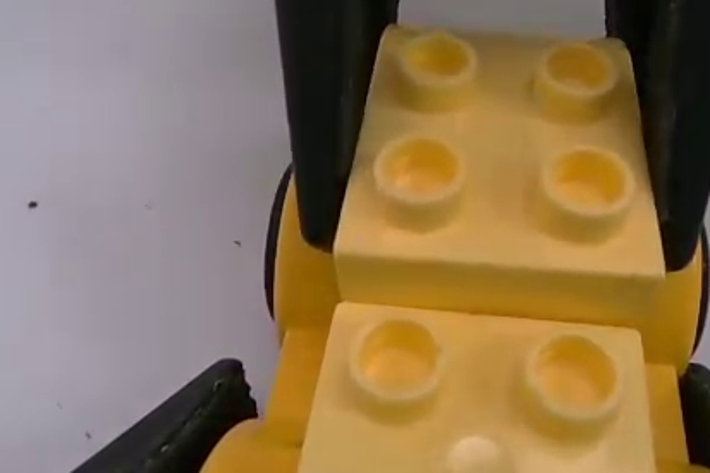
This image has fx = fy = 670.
The hand-frame displacement from the fingertips to the yellow blocks at (504, 222) is 0.5 cm right, 3.6 cm up and 1.0 cm back.
